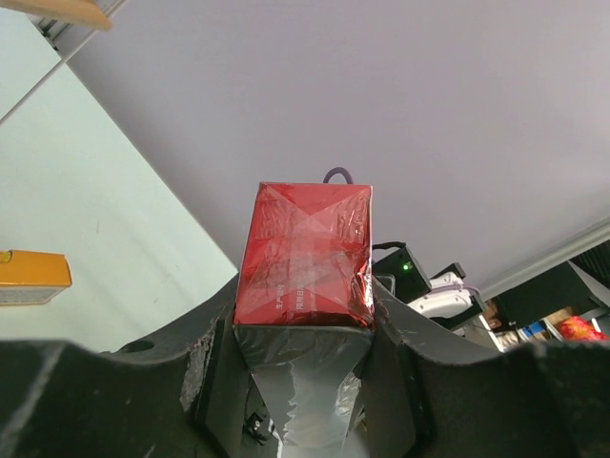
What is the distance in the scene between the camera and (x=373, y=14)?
72.3 centimetres

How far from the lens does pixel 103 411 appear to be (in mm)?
44

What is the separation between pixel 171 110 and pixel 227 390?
831mm

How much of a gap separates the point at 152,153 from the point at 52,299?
19.25 inches

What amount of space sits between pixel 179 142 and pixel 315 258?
809 millimetres

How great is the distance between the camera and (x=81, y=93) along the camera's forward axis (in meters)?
0.70

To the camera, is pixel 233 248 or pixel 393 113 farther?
pixel 233 248

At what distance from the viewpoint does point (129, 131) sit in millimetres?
828

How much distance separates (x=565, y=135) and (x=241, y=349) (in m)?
0.92

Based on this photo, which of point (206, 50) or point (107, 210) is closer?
point (107, 210)

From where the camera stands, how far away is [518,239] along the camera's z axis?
0.88 metres

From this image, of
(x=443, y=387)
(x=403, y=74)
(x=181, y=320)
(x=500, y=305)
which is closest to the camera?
(x=443, y=387)

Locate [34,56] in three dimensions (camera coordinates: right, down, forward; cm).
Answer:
(-47.8, -30.6, 64.5)

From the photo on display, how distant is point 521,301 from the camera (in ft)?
3.47

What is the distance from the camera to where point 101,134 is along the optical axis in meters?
0.69

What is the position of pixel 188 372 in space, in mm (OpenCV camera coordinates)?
(-20, 24, 63)

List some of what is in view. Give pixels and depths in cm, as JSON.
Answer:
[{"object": "carton", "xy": [307, 258], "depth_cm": 11.1}]

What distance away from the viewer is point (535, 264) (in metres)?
0.88
